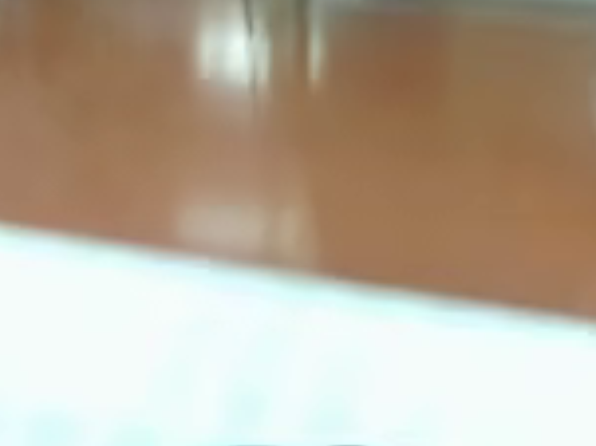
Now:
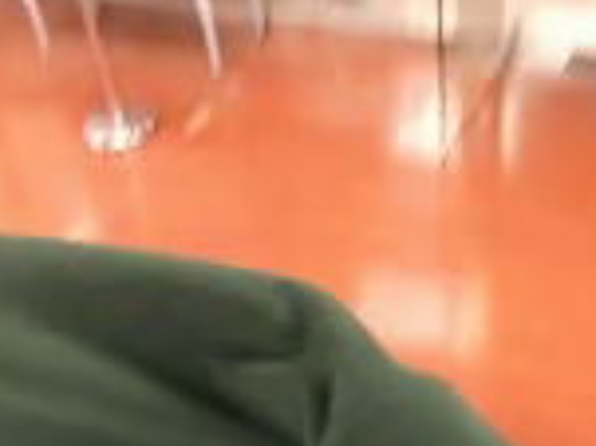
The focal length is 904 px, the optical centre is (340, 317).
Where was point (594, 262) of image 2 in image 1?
[404, 164]
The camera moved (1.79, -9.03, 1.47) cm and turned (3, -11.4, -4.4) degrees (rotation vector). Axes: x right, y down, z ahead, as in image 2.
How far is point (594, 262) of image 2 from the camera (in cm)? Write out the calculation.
Match in image 1: (404, 164)
Lens distortion: small
Without the rotation = (404, 164) rotated by (-3, 11.4, 4.4) degrees = (599, 220)
Shift in y = 220 - 262 = -42 px
Pixels from centre = 220 - 317 = -97 px
Depth = (focal length * move down - pixels from centre * move ahead) / shift = (904 * (-9.03) - (-97) * 1.47) / (-42) = (-8163.12 - (-142.59)) / (-42) = -8020.53 / (-42) = 191.0 cm
